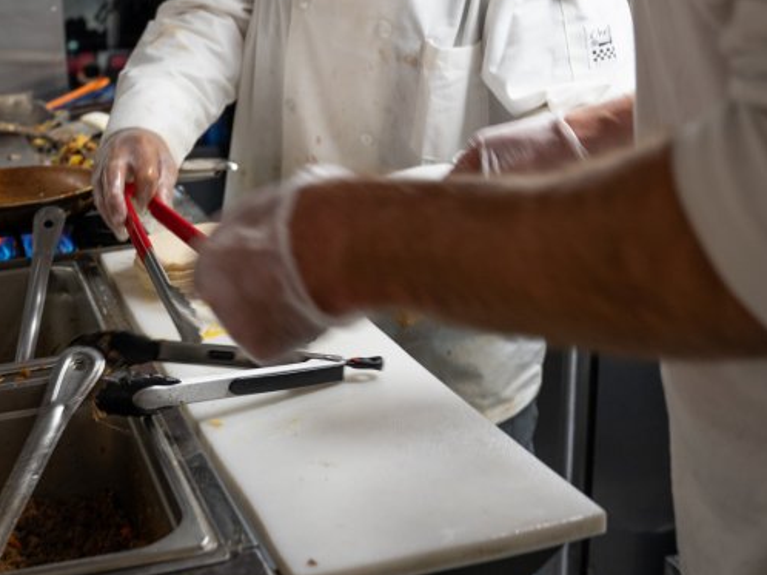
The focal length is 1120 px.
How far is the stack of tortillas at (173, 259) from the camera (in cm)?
166.5
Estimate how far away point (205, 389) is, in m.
1.191
